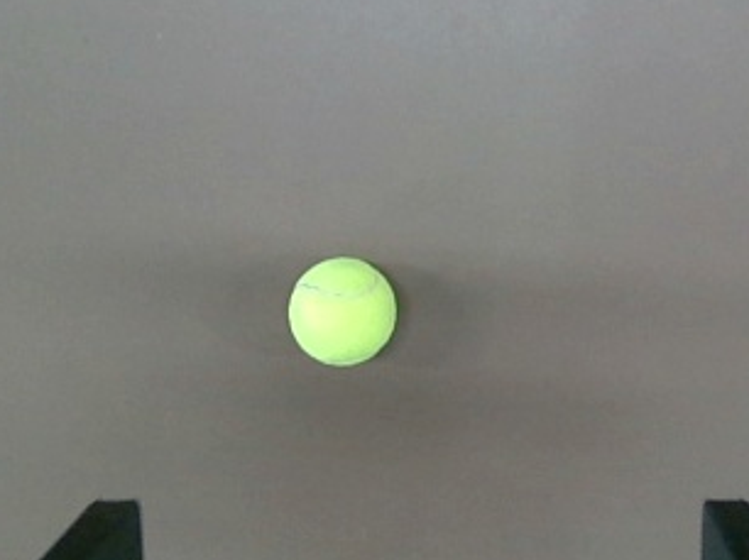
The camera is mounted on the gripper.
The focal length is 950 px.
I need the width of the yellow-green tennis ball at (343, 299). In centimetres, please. 6.2 cm
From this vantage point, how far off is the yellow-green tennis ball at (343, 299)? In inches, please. 21.9 in
